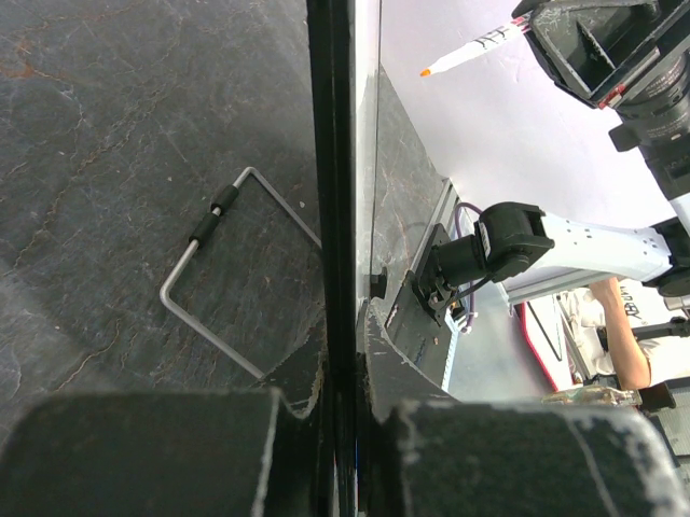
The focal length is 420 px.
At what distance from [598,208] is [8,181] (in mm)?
853

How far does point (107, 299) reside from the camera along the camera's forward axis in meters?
0.21

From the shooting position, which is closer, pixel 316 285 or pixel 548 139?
pixel 316 285

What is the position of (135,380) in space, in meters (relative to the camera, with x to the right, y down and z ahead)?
(-0.108, 0.060, 0.209)

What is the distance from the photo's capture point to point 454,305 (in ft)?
2.02

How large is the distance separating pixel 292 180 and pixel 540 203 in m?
0.59

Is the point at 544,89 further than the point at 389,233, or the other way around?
the point at 544,89

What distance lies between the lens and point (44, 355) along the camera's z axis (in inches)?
7.13

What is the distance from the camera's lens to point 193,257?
264 mm

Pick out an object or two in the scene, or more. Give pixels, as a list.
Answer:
- wire stand [181,264]

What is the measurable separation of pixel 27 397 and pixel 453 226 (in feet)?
2.24

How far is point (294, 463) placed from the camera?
0.157 ft

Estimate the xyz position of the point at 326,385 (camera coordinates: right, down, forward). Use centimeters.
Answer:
(-0.5, 2.4, 8.1)

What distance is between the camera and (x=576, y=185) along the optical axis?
771mm

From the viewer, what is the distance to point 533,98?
2.369ft

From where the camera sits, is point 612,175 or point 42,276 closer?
point 42,276

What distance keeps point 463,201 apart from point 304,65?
1.567 ft

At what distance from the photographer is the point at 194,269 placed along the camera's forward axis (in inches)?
10.30
